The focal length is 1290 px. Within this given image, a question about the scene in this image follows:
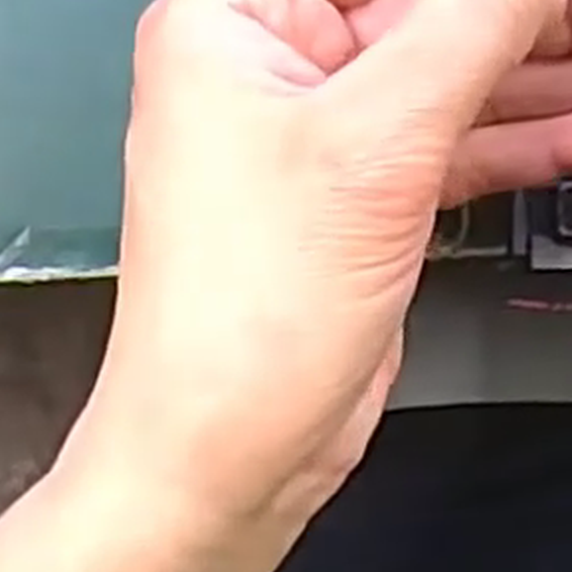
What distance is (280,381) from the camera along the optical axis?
0.699 ft

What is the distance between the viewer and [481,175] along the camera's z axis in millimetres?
255

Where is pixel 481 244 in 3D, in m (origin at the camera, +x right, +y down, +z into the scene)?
(0.047, -0.010, 0.310)

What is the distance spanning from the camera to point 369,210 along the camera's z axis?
0.676 ft

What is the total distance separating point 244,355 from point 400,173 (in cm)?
3.8

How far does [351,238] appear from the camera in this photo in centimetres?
20.6

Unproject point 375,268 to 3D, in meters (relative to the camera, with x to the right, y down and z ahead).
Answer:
(0.015, -0.003, 0.210)

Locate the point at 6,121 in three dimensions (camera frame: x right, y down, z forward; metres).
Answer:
(-0.067, -0.040, 0.313)

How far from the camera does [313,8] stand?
23.0 cm

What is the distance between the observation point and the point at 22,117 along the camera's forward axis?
313 mm

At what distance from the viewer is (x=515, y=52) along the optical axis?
0.693 feet

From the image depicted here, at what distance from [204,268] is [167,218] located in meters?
0.01

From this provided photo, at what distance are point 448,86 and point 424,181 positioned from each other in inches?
0.63

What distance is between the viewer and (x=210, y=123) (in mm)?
221

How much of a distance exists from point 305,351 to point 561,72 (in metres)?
0.08

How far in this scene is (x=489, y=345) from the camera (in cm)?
45.5
